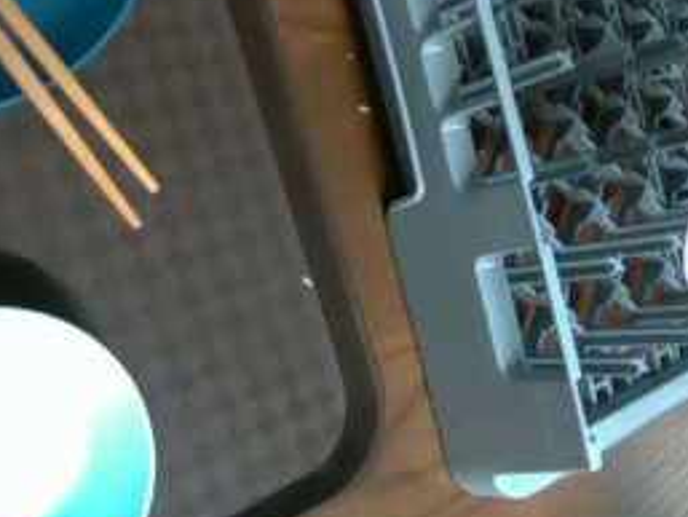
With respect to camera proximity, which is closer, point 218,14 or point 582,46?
point 218,14

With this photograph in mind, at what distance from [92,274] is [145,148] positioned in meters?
0.063

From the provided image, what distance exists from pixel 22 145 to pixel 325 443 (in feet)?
0.657

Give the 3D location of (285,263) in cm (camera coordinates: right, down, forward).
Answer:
(-2.9, 0.2, 43.4)

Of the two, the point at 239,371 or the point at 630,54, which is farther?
the point at 630,54

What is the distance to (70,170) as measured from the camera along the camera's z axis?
0.380 meters

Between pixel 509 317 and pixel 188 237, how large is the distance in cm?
16.2

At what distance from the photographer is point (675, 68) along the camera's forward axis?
60.1 centimetres

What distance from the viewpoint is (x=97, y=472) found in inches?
13.81

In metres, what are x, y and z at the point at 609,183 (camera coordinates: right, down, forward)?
(0.177, -0.050, 0.573)

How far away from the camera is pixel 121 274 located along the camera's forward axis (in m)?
0.388

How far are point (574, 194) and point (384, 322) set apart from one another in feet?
0.513

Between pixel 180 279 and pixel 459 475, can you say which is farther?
pixel 459 475

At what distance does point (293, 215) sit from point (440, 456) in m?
0.158

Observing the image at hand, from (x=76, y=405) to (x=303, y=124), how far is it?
0.574ft

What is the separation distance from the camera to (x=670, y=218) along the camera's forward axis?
1.905 feet

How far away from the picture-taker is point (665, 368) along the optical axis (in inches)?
22.47

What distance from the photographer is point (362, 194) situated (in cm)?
46.8

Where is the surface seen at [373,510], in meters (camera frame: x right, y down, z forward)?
(0.016, 0.130, 0.454)

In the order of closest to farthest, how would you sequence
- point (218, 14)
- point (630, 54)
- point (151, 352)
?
point (151, 352) < point (218, 14) < point (630, 54)

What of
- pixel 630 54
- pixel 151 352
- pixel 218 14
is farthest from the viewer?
pixel 630 54

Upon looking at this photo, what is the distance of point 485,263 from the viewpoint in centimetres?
42.9

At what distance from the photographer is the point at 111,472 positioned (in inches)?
13.68
